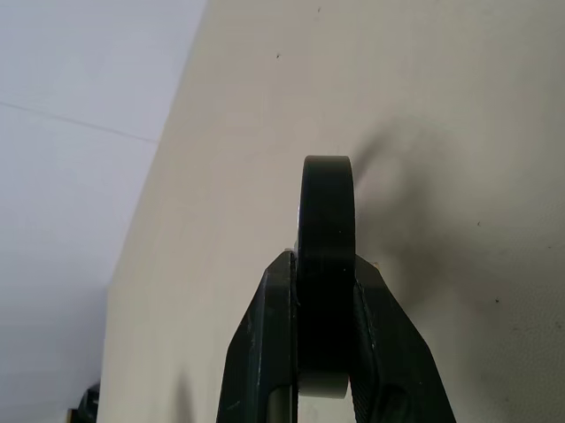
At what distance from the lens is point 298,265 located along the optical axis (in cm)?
7.7

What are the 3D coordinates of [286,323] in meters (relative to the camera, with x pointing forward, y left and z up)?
(0.066, -0.001, -0.021)

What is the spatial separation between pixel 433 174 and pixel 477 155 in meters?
0.02

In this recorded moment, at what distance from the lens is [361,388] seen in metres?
0.07

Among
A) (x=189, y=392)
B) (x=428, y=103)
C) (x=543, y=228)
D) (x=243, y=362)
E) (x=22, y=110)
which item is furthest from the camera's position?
(x=22, y=110)

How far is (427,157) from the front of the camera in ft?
0.41

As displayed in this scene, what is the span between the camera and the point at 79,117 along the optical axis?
1.873ft

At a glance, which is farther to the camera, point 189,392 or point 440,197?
point 189,392

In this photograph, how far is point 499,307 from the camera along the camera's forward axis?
3.67 inches

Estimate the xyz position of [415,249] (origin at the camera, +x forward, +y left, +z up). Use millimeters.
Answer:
(119, -45, -13)

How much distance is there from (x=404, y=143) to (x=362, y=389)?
0.10 metres

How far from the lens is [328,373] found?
3.10 inches

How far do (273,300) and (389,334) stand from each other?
23mm

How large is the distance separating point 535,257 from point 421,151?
52 millimetres

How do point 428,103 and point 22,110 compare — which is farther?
point 22,110

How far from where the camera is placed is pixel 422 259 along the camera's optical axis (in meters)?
0.12

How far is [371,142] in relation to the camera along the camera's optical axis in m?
0.15

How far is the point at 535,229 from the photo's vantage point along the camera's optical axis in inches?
3.56

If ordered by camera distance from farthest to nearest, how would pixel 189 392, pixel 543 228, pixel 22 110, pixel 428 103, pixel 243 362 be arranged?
pixel 22 110
pixel 189 392
pixel 428 103
pixel 543 228
pixel 243 362

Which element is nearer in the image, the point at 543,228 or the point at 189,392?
the point at 543,228

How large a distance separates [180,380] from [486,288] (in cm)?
29.8

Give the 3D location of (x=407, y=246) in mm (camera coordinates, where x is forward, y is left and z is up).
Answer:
(123, -44, -12)

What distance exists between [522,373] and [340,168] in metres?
0.07
